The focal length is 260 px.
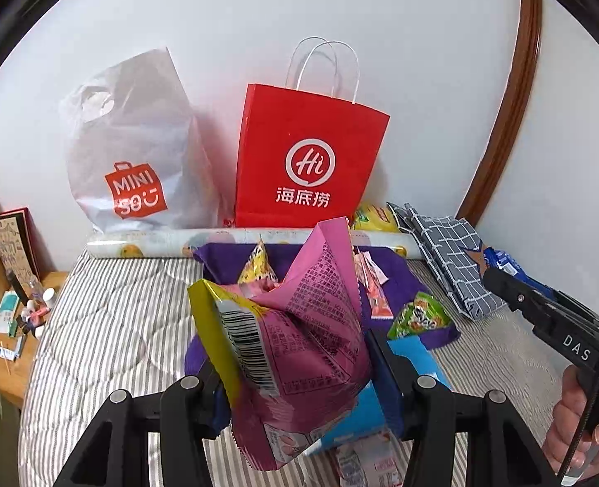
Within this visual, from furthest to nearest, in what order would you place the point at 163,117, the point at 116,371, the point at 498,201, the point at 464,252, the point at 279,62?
the point at 498,201
the point at 464,252
the point at 279,62
the point at 163,117
the point at 116,371

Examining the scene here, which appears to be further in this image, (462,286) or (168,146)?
(462,286)

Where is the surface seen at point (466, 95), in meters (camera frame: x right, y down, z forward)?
(0.419, -0.395, 0.468)

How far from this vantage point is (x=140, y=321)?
26.1 cm

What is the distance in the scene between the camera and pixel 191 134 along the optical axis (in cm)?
32.4

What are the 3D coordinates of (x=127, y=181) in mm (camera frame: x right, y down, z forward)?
(-252, -97, 305)

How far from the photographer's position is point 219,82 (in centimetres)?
37.5

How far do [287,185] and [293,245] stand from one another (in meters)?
0.105

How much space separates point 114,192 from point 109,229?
63mm

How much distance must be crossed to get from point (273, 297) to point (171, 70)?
355 mm

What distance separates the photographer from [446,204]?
0.678 m

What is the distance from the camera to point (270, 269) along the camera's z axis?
337 mm

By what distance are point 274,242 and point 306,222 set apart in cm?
9.5

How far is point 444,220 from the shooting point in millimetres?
608

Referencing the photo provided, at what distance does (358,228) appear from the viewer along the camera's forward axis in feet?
1.680

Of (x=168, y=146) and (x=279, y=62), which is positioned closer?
(x=168, y=146)

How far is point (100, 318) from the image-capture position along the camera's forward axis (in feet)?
0.794

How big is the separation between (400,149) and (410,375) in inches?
22.81

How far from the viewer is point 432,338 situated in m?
0.294

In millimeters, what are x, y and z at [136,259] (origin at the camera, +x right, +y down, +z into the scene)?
(-262, 19, 348)

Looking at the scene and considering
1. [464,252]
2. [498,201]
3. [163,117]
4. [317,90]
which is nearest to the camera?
[163,117]

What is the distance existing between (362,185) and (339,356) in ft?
1.320

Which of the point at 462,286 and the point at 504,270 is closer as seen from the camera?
the point at 504,270
